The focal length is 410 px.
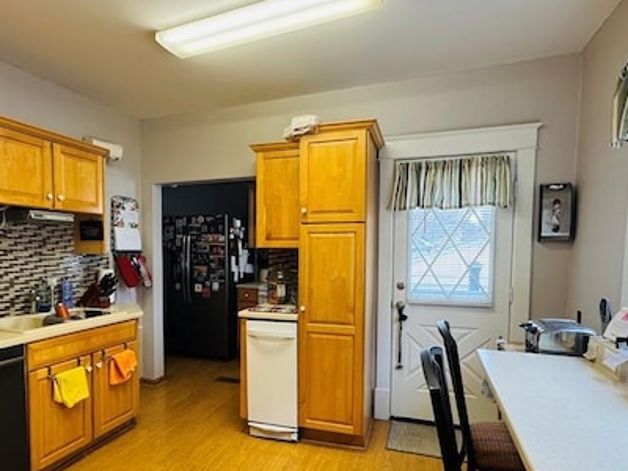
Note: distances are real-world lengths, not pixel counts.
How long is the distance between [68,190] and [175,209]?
2935 millimetres

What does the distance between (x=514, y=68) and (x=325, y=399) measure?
2.63 m

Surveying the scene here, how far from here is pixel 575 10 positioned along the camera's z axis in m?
2.49

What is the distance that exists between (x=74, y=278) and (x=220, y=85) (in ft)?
6.45

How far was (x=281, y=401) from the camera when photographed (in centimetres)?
285

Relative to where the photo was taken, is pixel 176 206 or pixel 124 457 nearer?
pixel 124 457

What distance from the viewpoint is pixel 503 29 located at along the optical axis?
2.66m

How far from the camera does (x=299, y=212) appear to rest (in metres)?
3.05

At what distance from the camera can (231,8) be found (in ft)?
7.45

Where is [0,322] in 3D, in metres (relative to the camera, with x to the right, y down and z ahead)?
(-2.07, 0.58, 2.45)

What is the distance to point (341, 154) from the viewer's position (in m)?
2.83

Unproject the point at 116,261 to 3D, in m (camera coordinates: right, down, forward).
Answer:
(-1.84, 0.25, 3.61)

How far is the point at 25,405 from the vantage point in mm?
2017

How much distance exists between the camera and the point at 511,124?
10.1 feet

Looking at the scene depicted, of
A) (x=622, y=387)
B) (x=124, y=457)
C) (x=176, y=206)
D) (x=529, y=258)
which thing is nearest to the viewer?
(x=622, y=387)

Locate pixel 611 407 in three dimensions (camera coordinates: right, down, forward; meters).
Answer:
(1.02, 0.60, 1.48)

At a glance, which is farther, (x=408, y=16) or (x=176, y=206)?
(x=176, y=206)

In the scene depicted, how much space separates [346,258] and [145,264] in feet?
7.10

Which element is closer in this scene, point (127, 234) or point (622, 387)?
point (622, 387)

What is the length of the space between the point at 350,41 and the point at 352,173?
0.79m

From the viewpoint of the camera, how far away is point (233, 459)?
8.34ft

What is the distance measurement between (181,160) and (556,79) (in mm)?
3008

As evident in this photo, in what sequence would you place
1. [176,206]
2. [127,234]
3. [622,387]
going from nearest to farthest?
1. [622,387]
2. [127,234]
3. [176,206]
